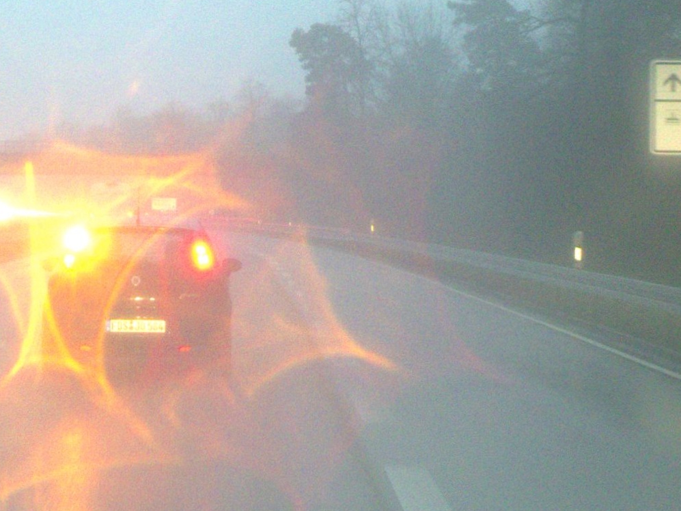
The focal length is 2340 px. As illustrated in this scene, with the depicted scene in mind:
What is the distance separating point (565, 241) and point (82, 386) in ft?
83.5

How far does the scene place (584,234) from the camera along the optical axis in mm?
43562

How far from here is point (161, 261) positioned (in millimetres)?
19085

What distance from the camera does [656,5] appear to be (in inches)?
1703

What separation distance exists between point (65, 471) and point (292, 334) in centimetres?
214

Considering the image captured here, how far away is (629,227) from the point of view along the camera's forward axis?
43.5m

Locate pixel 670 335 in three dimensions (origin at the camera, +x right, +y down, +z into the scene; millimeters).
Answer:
(6077, 1451, 43438)

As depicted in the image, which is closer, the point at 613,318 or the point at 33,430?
the point at 33,430

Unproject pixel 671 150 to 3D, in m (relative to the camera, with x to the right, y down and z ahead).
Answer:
(6.07, -1.91, 43.29)

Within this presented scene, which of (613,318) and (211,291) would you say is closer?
(211,291)

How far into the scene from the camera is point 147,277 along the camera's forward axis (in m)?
19.0

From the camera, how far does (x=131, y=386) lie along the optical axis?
19033 millimetres

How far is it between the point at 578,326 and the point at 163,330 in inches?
997

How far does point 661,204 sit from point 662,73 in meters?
2.39

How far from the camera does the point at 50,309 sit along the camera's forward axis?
19.0m

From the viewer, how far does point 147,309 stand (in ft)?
62.4

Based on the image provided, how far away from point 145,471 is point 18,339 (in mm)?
1481

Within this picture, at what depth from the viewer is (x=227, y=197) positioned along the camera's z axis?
19.0m

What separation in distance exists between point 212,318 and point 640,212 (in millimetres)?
25298

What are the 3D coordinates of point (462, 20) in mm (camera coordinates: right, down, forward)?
(2265, -4315, 43450)

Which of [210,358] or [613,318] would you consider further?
[613,318]
